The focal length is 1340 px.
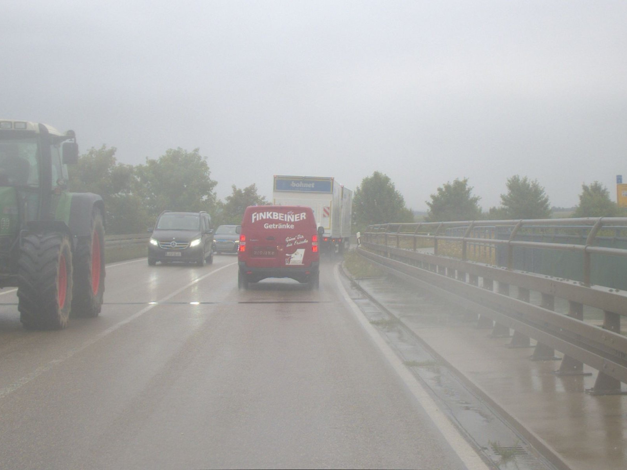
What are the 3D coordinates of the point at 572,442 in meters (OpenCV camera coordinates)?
(1.64, 1.30, 8.52)

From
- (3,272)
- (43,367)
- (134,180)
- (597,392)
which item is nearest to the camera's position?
(597,392)

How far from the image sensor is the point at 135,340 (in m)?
16.2

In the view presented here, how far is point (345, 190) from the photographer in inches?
2188

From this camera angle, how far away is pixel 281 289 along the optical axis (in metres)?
29.4

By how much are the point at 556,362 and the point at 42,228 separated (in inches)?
388

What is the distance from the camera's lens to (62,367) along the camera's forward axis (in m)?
13.2

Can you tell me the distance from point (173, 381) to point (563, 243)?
1550cm

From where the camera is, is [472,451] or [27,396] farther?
[27,396]

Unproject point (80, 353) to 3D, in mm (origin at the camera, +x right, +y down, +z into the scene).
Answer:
(-2576, 1302, 14808)

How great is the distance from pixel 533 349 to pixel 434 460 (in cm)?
628

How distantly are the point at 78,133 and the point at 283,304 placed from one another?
30.5 ft

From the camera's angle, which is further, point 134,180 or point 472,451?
point 134,180

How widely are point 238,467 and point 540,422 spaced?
2.43 m

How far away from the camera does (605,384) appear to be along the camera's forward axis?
1115cm

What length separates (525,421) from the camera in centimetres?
955

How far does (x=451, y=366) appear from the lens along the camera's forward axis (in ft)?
45.1

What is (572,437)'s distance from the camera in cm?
863

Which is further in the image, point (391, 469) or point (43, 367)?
point (43, 367)

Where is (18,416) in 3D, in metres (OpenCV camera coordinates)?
(-2.19, 1.34, 9.97)

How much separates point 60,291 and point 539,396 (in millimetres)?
9478

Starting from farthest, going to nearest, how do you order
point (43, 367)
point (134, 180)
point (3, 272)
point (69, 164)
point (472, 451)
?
point (134, 180)
point (69, 164)
point (3, 272)
point (43, 367)
point (472, 451)

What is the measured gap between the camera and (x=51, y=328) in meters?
18.1
